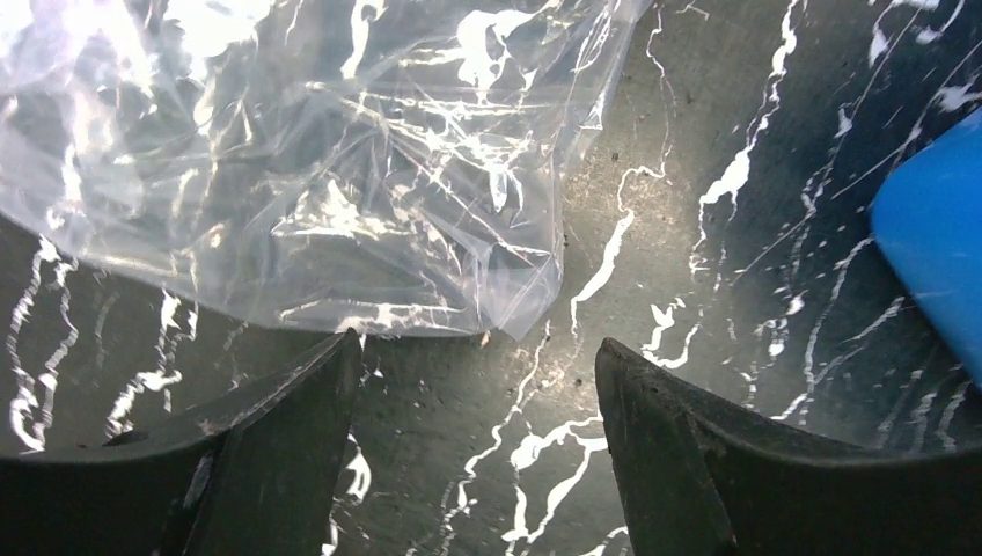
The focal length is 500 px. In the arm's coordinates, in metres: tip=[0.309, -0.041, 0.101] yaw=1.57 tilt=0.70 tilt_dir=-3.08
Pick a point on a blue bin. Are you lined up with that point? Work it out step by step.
Blue bin: pixel (929, 199)
Spot straight below the gripper: (489, 289)
Offset right in the picture: about 0.164 m
Offset up in the picture: about 0.043 m
Picture right, in the arm's axes = (cos(yaw), sin(yaw)) = (cos(1.57), sin(1.57)) = (0.001, 1.000)
Picture up, in the arm's axes = (-sin(yaw), cos(yaw)) = (-1.000, 0.001)
Move = offset right * picture right + offset up * picture up = 0.164 * (0.001, 1.000) + 0.043 * (-1.000, 0.001) = (-0.043, 0.164) m
Goal = tip + move = (0.309, -0.041) + (-0.043, 0.164) = (0.266, 0.123) m
Distance to move = sqrt((-0.043)^2 + 0.164^2) = 0.170 m
Lined up (within 0.02 m)? 0.170 >= 0.02, so no
